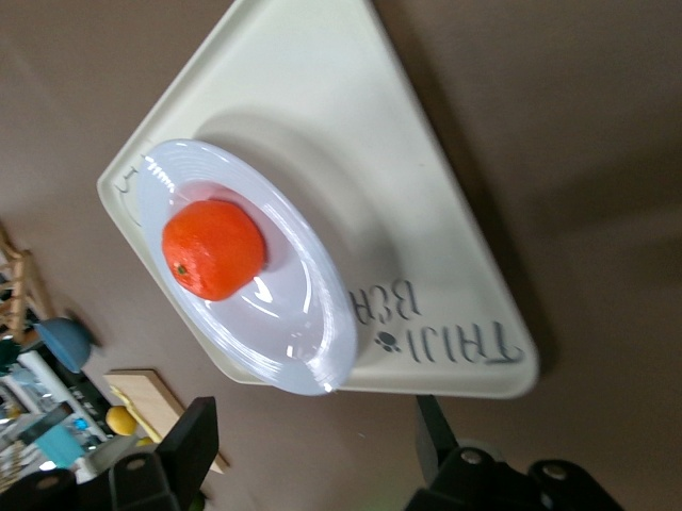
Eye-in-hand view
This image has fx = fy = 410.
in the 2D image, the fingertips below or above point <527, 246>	Below
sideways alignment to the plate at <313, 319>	0.4 inches to the left
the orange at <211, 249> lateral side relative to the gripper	Left
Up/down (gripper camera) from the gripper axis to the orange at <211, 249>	Up
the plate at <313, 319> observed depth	12.9 inches
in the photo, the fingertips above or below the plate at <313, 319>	Below
